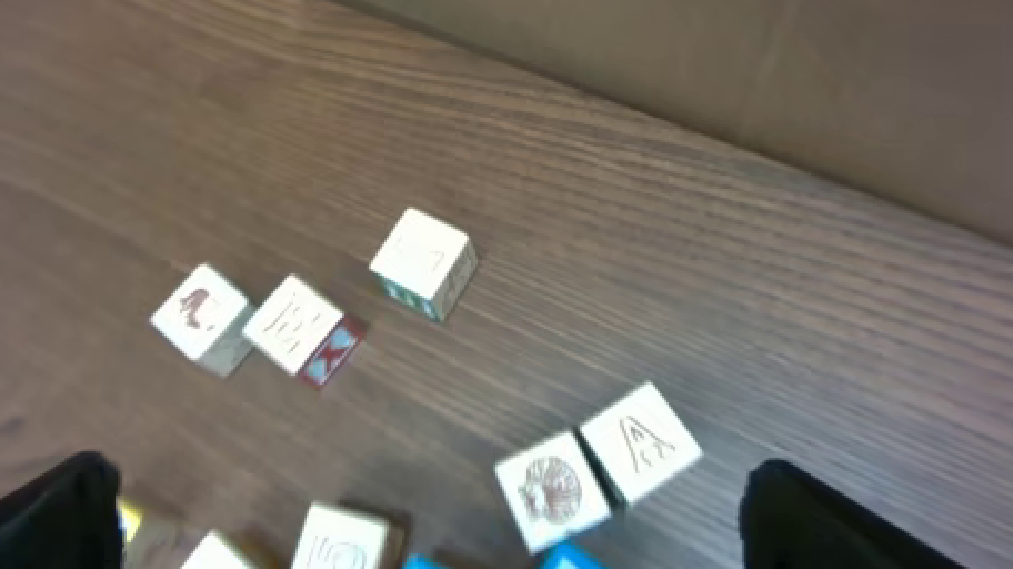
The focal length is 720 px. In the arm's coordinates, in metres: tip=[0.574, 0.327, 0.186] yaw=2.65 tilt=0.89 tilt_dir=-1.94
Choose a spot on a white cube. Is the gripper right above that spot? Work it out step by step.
White cube: pixel (547, 476)
Going straight down, the gripper lands at: (522, 552)
Gap right in the picture ≈ 0.011 m
Gap up in the picture ≈ 0.023 m
Picture right, in the arm's axes = (cos(yaw), sin(yaw)) = (cos(2.65), sin(2.65)) = (-0.882, 0.472)
Picture up, in the arm's axes = (-sin(yaw), cos(yaw)) = (-0.472, -0.882)
Move = gap right · picture right + gap up · picture up = 0.011 · (-0.882, 0.472) + 0.023 · (-0.472, -0.882) = (-0.021, -0.015) m
Target = tip + move = (0.574, 0.327) + (-0.021, -0.015) = (0.553, 0.312) m
Distance to move = √((-0.021)² + (-0.015)²) = 0.026 m
Lined up (within 0.02 m)? 0.026 ≥ 0.02, so no
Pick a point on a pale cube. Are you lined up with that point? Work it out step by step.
Pale cube: pixel (201, 318)
Going straight down, the gripper lands at: (522, 552)
Gap right in the picture ≈ -0.125 m
Gap up in the picture ≈ 0.085 m
Picture right, in the arm's axes = (cos(yaw), sin(yaw)) = (cos(2.65), sin(2.65)) = (-0.882, 0.472)
Picture up, in the arm's axes = (-sin(yaw), cos(yaw)) = (-0.472, -0.882)
Move = gap right · picture right + gap up · picture up = -0.125 · (-0.882, 0.472) + 0.085 · (-0.472, -0.882) = (0.070, -0.134) m
Target = tip + move = (0.574, 0.327) + (0.070, -0.134) = (0.644, 0.193) m
Distance to move = √(0.070² + (-0.134)²) = 0.151 m
Lined up (within 0.02 m)? 0.151 ≥ 0.02, so no
